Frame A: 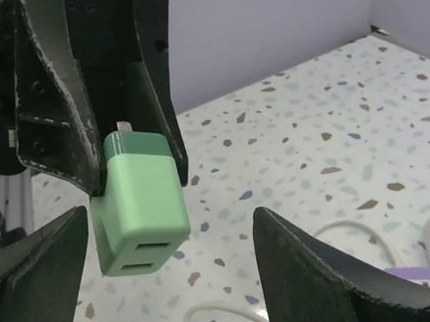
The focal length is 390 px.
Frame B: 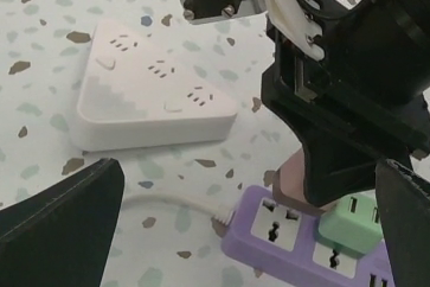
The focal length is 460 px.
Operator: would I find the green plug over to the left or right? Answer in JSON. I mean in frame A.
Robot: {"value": "left"}
